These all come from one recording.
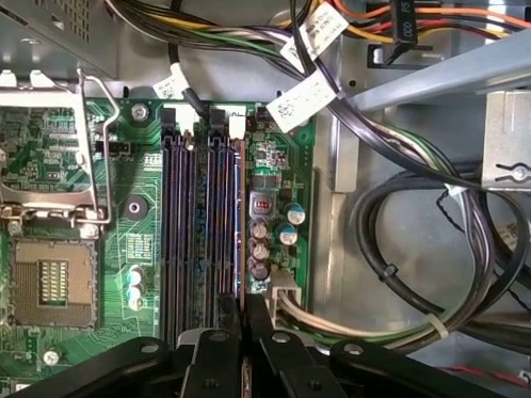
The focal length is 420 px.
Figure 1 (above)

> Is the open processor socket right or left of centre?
Left.
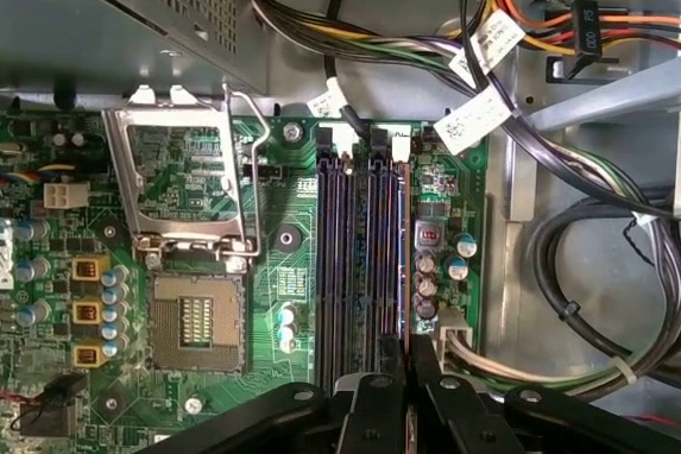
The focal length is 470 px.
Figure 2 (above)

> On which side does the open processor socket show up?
Left.
